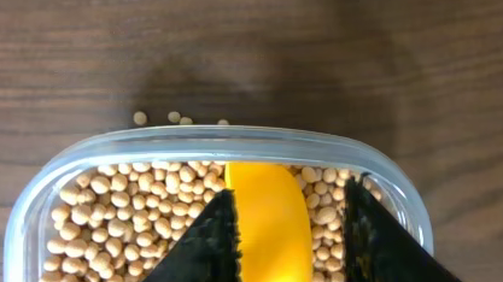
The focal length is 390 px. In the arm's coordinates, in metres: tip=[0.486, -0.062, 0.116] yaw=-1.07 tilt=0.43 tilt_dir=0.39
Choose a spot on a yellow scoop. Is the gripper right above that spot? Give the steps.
Yellow scoop: at (273, 218)
Spot straight below the gripper: (270, 171)
Error right in the image ≈ 0.001 m
Error up in the image ≈ -0.015 m
Image right, in the arm's axes = (cos(yaw), sin(yaw)) = (cos(-1.07), sin(-1.07)) = (0.480, -0.877)
Image up, in the arm's axes = (-sin(yaw), cos(yaw)) = (0.877, 0.480)
Move = error right × image right + error up × image up = 0.001 × (0.480, -0.877) + (-0.015) × (0.877, 0.480) = (-0.013, -0.008) m
Goal = tip + move = (0.486, -0.062) + (-0.013, -0.008) = (0.473, -0.070) m
Distance to move = √((-0.013)² + (-0.008)²) = 0.015 m
Lined up (within 0.02 m)? 0.015 < 0.02, so yes
